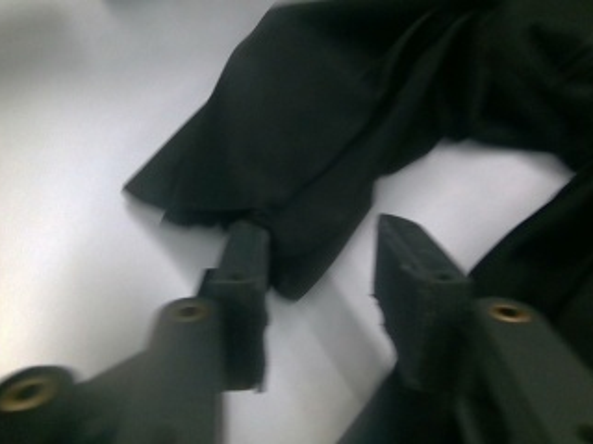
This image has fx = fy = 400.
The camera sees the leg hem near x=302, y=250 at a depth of 12.8 cm.
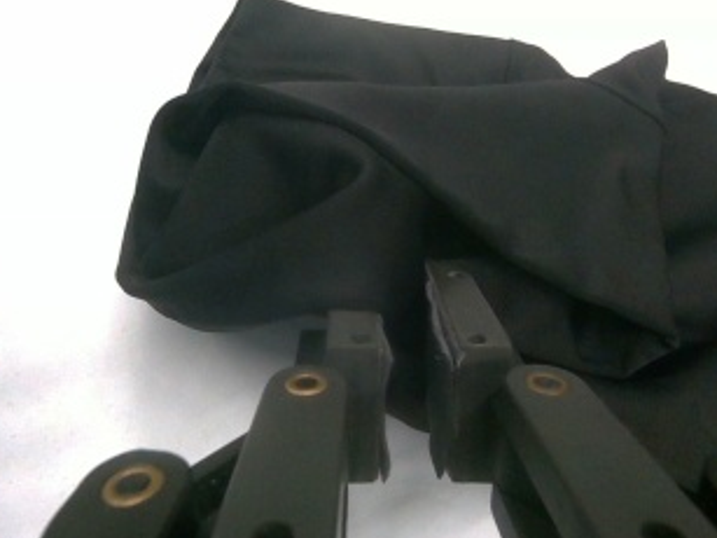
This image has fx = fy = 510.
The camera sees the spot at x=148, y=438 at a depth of 12.0 cm.
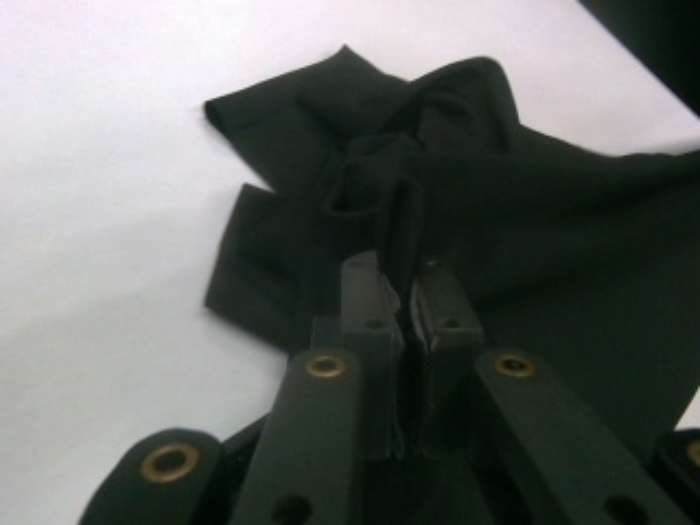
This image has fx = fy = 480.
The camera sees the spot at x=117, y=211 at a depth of 15.5 cm.
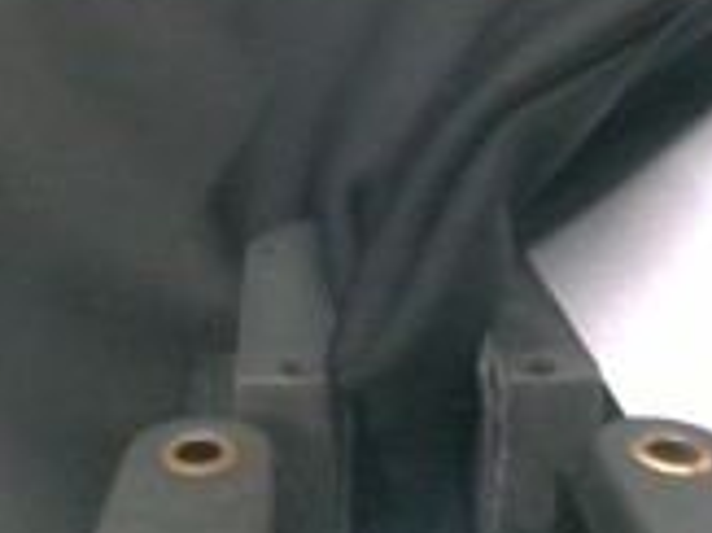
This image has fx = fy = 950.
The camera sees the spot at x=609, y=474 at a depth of 6.8 cm.
